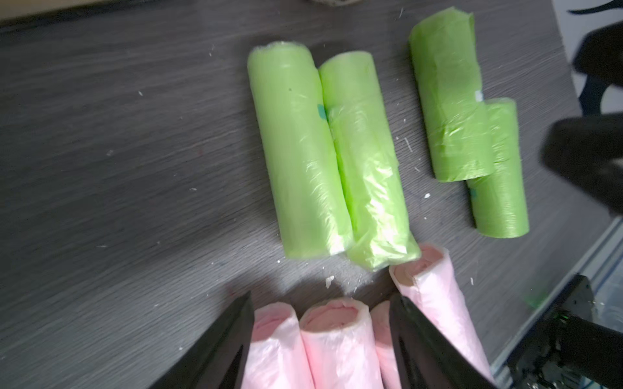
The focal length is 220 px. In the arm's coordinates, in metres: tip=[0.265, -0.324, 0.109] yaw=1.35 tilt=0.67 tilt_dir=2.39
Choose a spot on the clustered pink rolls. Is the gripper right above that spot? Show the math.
Clustered pink rolls: pixel (334, 343)
Where the gripper would land: (277, 264)
Error right in the image ≈ 0.031 m
Error up in the image ≈ -0.042 m
Image right, in the arm's axes = (cos(yaw), sin(yaw)) = (cos(1.35), sin(1.35)) = (0.219, 0.976)
Image up, in the arm's axes = (-sin(yaw), cos(yaw)) = (-0.976, 0.219)
Move = error right × image right + error up × image up = 0.031 × (0.219, 0.976) + (-0.042) × (-0.976, 0.219) = (0.048, 0.021) m
Goal = tip + move = (0.265, -0.324) + (0.048, 0.021) = (0.313, -0.303) m
Length of the move = √(0.048² + 0.021²) = 0.052 m
Lined up (within 0.02 m)? 0.052 ≥ 0.02, so no
